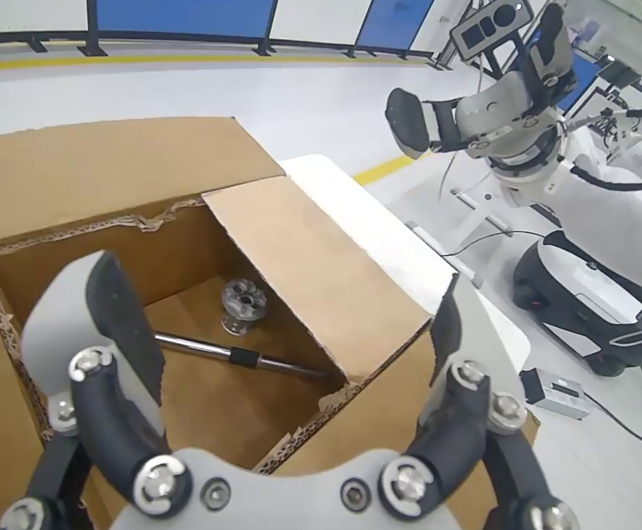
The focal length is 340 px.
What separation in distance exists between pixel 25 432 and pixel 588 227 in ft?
1.684

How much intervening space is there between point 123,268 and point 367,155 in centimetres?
223.4

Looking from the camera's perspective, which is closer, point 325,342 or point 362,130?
point 325,342

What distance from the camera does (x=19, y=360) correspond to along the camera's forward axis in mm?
177

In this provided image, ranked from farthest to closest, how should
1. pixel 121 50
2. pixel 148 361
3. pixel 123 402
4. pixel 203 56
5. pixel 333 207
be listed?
pixel 203 56, pixel 121 50, pixel 333 207, pixel 148 361, pixel 123 402

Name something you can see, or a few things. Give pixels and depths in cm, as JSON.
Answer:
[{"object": "thin metal rod", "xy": [231, 355], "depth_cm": 37.8}]

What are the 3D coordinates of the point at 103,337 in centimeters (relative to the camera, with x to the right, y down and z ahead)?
(-5.3, 1.8, 7.5)

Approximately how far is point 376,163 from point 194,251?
7.026 ft

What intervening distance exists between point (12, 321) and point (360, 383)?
9.82 inches

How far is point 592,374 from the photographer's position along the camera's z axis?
166.2 cm

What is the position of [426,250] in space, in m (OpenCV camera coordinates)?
(0.214, -0.031, 0.706)

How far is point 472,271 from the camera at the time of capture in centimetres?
184.0

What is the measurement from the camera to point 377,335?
0.302m

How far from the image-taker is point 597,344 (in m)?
1.597

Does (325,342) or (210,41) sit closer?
(325,342)

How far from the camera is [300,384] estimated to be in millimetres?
403

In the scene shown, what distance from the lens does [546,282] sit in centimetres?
165.7

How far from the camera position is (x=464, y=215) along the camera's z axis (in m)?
2.360
